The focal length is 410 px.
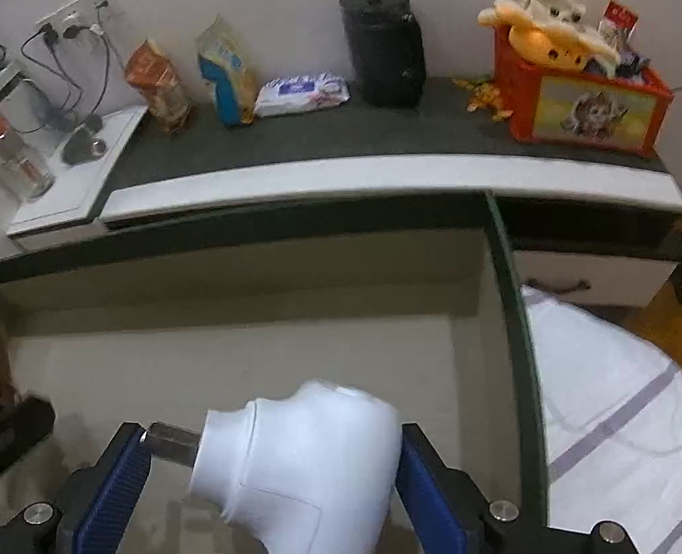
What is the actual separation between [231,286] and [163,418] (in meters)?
0.067

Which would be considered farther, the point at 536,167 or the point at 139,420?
the point at 536,167

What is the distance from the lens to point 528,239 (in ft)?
2.323

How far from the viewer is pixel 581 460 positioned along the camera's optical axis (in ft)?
0.428

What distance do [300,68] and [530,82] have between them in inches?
19.81

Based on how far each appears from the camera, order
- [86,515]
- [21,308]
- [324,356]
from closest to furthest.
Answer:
[86,515] < [324,356] < [21,308]

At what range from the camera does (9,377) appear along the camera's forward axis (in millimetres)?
125

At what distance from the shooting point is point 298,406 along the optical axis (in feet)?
0.313

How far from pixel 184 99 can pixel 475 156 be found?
25.80 inches

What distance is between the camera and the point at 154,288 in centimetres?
18.2

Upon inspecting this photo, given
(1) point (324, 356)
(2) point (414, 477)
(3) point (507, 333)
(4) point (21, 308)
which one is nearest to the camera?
(2) point (414, 477)

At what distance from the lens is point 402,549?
12.3 cm

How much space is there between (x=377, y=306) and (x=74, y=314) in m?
0.165

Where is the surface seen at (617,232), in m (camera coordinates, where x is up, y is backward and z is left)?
(0.100, -0.658, -0.531)

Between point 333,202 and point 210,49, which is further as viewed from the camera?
point 210,49

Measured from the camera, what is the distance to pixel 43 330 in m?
0.198

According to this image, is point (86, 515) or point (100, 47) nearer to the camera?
point (86, 515)

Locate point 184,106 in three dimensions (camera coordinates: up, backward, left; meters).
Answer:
(0.412, -0.871, 0.350)

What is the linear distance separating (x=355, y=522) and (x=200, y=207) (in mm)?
723

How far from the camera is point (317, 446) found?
86 mm

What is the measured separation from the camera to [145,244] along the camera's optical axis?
0.532ft

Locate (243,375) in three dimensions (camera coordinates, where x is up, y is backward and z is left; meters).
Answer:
(-0.042, -0.169, 0.041)

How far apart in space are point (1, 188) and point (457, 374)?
107.8cm
